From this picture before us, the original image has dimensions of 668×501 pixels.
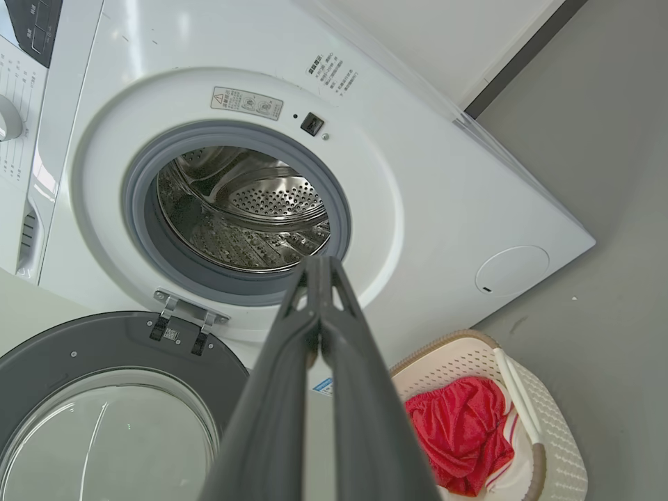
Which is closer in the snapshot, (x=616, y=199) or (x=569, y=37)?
(x=616, y=199)

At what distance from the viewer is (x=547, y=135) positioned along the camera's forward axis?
748mm

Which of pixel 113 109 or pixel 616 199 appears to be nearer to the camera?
pixel 113 109

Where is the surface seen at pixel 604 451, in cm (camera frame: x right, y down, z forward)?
(34.0, 25.4, 44.0)

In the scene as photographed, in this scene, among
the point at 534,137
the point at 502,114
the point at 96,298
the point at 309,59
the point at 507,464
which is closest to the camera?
the point at 309,59

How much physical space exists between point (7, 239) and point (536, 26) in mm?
1184

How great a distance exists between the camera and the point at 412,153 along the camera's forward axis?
42.4 centimetres

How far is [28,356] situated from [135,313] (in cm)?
15.2

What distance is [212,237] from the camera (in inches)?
33.89

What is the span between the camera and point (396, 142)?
0.415 metres

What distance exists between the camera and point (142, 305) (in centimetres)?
59.6

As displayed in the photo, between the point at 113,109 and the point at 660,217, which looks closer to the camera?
the point at 113,109

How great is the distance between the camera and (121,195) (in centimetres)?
47.2

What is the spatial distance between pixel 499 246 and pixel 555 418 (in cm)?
23.4

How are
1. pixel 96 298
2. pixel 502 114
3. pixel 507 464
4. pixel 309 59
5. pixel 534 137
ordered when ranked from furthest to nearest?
pixel 502 114
pixel 534 137
pixel 96 298
pixel 507 464
pixel 309 59

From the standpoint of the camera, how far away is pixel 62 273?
0.545m

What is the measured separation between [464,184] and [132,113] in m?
0.423

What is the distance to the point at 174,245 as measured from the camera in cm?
58.3

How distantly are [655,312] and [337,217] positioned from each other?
438mm

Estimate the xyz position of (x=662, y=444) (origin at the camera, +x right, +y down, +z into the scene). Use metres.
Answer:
(0.377, 0.223, 0.398)

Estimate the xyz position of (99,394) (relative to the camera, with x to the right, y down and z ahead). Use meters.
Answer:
(-0.348, 0.215, 0.487)

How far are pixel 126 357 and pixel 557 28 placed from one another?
117.3 cm

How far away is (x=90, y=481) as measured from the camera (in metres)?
0.459
